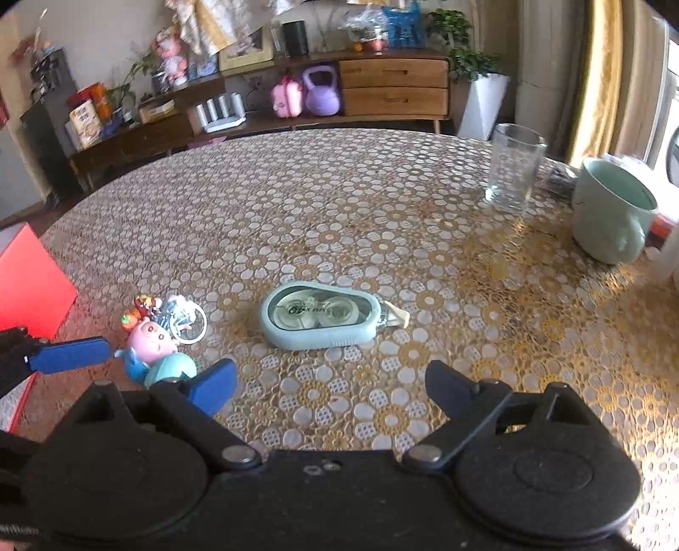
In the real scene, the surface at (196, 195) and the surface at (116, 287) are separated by 16.2 centimeters, point to point.
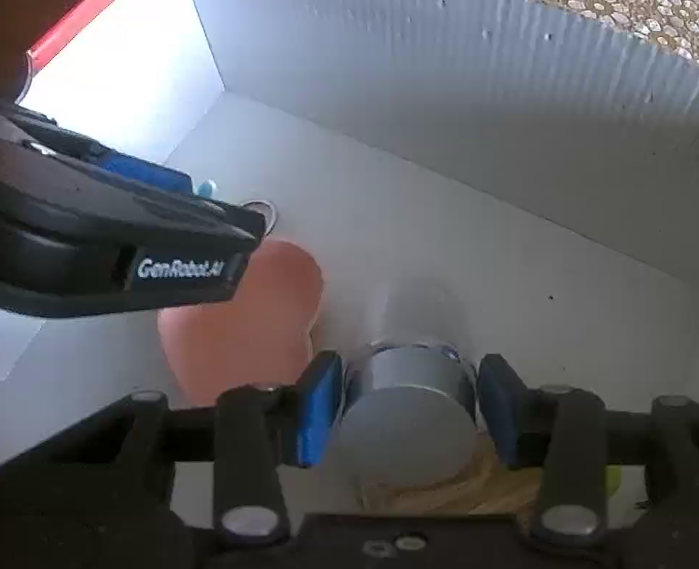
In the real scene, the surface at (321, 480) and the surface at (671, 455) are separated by 14.5 centimeters, point to point.
